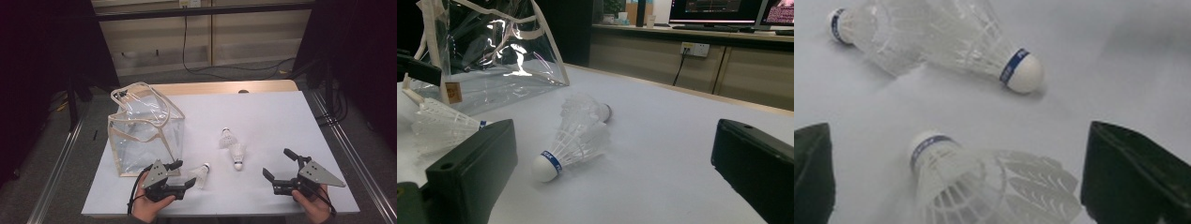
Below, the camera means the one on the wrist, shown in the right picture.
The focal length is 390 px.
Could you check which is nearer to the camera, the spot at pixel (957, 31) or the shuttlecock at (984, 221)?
The shuttlecock at (984, 221) is closer.
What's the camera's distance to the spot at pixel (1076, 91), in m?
Around 0.289 m.
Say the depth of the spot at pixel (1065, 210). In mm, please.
Somewhere near 161 mm.
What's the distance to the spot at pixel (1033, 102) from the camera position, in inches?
Maybe 10.6 in.
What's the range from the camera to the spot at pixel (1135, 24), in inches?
Looks like 15.7 in.
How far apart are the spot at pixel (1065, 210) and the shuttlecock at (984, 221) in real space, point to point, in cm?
Roughly 3.8 cm.
